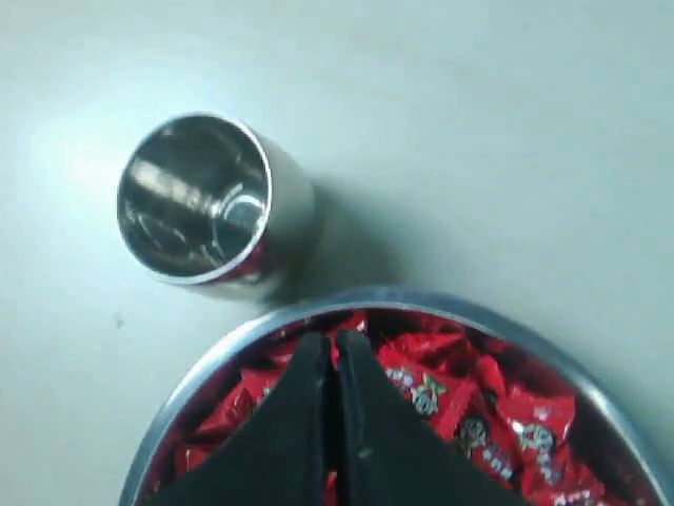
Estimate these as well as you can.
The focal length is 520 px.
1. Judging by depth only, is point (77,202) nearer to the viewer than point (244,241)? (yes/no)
No
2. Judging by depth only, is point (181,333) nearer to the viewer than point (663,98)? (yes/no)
No
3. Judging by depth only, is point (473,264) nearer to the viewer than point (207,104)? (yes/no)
Yes
